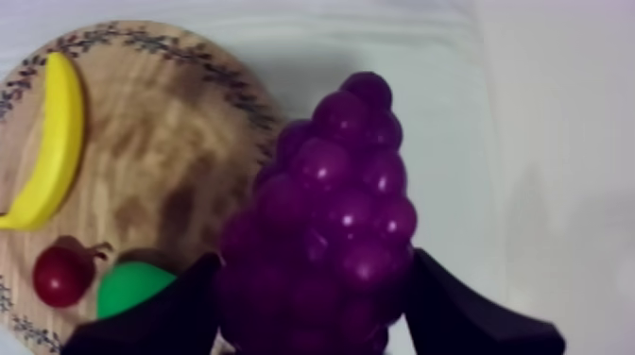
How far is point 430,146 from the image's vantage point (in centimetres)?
34.1

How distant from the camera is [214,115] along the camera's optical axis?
275 mm

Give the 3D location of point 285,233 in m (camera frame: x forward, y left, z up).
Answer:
(0.101, 0.012, -0.015)

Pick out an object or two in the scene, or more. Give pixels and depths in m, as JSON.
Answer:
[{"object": "board", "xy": [162, 124], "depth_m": 0.265}, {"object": "banana", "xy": [48, 142], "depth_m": 0.205}]

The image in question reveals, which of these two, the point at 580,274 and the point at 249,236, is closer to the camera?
the point at 249,236

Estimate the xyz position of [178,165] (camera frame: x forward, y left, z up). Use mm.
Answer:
(270, 116, 10)

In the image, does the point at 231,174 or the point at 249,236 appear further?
the point at 231,174

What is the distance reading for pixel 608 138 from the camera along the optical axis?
0.268 metres

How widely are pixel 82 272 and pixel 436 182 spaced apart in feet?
1.037

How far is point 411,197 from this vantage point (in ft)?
1.097

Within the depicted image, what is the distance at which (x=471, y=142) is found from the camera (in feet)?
1.170

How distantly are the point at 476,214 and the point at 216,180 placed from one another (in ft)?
0.847

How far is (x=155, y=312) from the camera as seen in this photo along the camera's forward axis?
0.257 ft

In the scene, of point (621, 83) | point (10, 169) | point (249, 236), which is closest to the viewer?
point (249, 236)

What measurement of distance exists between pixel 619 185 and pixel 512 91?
15.4 centimetres

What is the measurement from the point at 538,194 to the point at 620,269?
122 mm

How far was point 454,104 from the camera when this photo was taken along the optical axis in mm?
350

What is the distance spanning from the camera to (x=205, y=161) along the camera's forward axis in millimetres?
276
